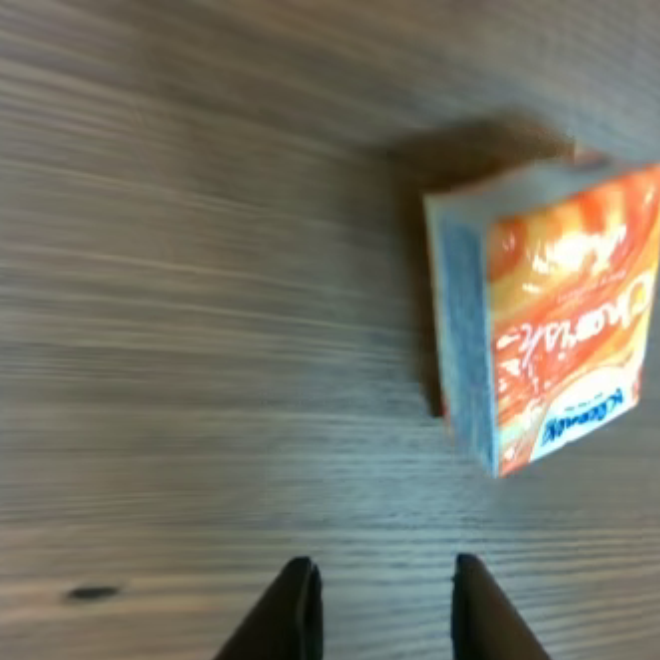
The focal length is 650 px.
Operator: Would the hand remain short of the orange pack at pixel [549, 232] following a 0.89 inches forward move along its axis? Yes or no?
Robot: Yes
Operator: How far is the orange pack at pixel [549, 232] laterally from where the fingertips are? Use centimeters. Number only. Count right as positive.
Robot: +3.2
